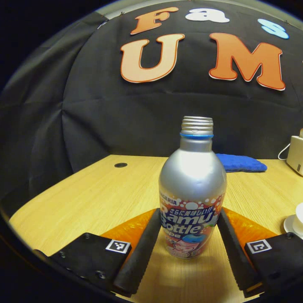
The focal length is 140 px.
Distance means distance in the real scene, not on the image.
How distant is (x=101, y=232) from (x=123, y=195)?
0.134 meters

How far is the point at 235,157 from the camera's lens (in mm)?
451

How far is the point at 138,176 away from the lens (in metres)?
0.413

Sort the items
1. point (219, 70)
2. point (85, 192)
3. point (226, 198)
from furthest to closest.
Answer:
point (219, 70) > point (85, 192) > point (226, 198)

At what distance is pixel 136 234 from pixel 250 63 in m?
0.670

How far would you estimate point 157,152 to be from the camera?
595 mm

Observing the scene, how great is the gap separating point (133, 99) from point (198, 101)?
0.261 meters

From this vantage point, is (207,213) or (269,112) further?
(269,112)

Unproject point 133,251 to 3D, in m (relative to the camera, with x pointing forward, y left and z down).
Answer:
(0.068, 0.019, 0.075)

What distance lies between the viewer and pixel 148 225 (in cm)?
10.2

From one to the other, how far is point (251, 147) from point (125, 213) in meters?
0.586

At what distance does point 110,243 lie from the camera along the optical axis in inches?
2.71

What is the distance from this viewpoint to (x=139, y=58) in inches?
17.03

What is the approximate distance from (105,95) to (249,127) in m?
0.644

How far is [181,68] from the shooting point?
0.419 meters

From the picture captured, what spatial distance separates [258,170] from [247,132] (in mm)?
205

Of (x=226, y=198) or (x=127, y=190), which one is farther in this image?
(x=127, y=190)

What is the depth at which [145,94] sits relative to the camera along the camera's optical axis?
0.493m

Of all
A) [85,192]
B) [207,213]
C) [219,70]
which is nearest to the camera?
[207,213]

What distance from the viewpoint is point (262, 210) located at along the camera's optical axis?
0.176 meters

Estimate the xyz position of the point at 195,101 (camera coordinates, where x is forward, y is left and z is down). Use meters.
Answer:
(0.464, -0.158, -0.222)

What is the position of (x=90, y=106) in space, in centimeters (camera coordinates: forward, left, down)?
(55.8, 30.2, -23.4)
